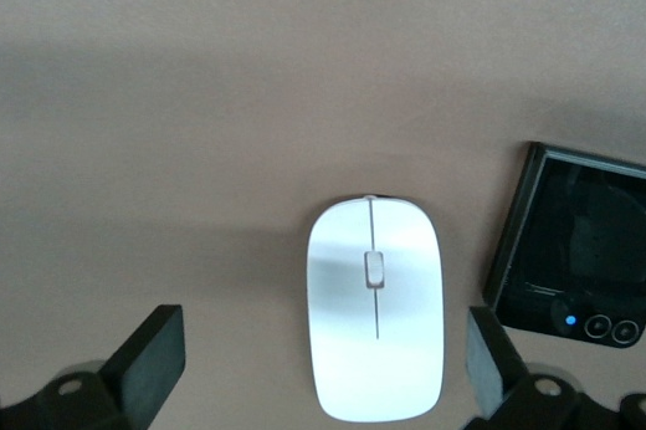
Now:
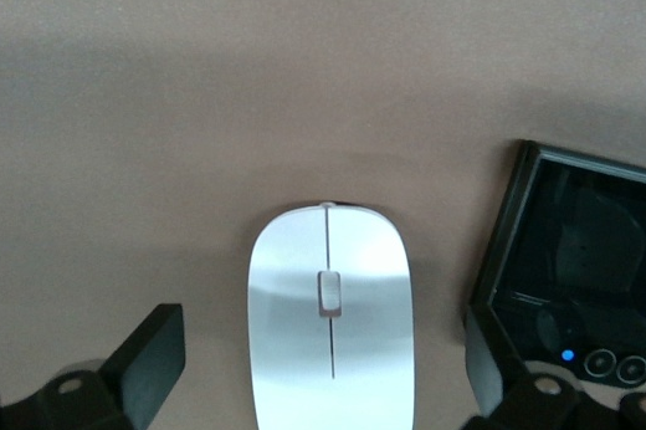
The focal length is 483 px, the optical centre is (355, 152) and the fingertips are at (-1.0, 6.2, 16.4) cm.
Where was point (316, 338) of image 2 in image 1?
[364, 309]
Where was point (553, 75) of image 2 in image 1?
[557, 87]
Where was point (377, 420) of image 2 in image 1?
[412, 374]
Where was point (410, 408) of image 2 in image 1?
[440, 364]
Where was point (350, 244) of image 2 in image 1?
[391, 230]
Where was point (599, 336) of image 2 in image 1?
[597, 304]
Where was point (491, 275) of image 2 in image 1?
[504, 259]
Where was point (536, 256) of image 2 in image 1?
[543, 244]
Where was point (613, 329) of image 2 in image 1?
[608, 300]
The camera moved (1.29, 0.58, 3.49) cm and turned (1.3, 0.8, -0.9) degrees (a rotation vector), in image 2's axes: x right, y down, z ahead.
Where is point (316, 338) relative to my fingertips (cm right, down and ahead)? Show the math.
Match in image 1: (364, 309)
Lens distortion: small
With the camera's turn undone = (364, 309) rotated by (-1.3, -0.8, 0.9) degrees = (355, 321)
Shift in x = 355 − 316 = 39 px
Pixels from centre = 355 − 355 = 0 px
Depth = (focal length × move right − pixels from centre × move ahead) ÷ shift = (483 × 1.29 − 0 × 3.49) ÷ 39 = (623.07 − 0) ÷ 39 = 623.07 ÷ 39 = 16.0 cm
Right of the camera = (x − centre x) × depth ÷ focal length = (316 − 355) × 16.0 ÷ 483 = -1.3 cm
Down from the camera = (y − centre y) × depth ÷ focal length = (338 − 152) × 16.0 ÷ 483 = 6.2 cm
Offset = (right, down, depth) − fingertips = (-1.3, 6.2, 16.0) − (-1.0, 6.2, 16.4) = (-0.3, 0.0, -0.4) cm
Between the fingers? yes
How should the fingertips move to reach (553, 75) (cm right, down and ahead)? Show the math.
Match in image 1: (557, 87)
Lens distortion: small
With the camera's turn undone = (557, 87) rotated by (-1.3, -0.8, 0.9) degrees = (549, 102)
Shift in y = 102 − 75 = 27 px
Pixels from centre = 102 − 152 = -50 px
Depth = (focal length × move down − pixels from centre × move ahead) ÷ shift = (483 × 0.58 − (-50) × 3.49) ÷ 27 = (280.14 − (-174.5)) ÷ 27 = 454.64 ÷ 27 = 16.8 cm
Right of the camera = (x − centre x) × depth ÷ focal length = (553 − 355) × 16.8 ÷ 483 = 6.9 cm
Down from the camera = (y − centre y) × depth ÷ focal length = (75 − 152) × 16.8 ÷ 483 = -2.7 cm
Offset = (right, down, depth) − fingertips = (6.9, -2.7, 16.8) − (-1.0, 6.2, 16.4) = (7.9, -8.9, 0.4) cm
Between the fingers? no
